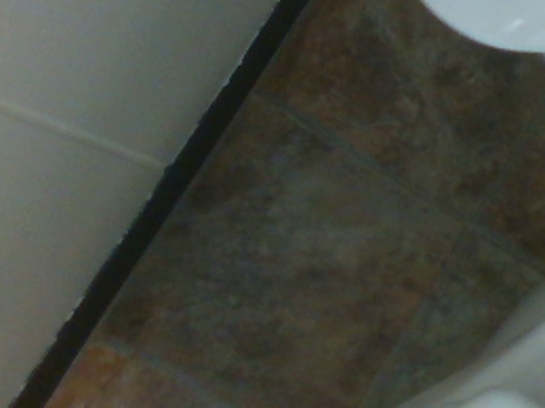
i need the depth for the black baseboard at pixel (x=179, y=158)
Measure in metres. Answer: Roughly 0.814 m.
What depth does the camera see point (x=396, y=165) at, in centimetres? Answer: The camera is 88.0 cm from point (x=396, y=165).
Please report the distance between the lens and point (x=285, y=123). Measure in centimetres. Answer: It's roughly 88.9 cm from the lens.
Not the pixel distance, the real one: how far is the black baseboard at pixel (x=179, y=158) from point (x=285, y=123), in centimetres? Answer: Roughly 10.4 cm in a straight line.
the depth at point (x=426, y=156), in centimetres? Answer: About 87.8 cm from the camera.
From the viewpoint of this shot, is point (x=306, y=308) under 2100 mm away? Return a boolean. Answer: true
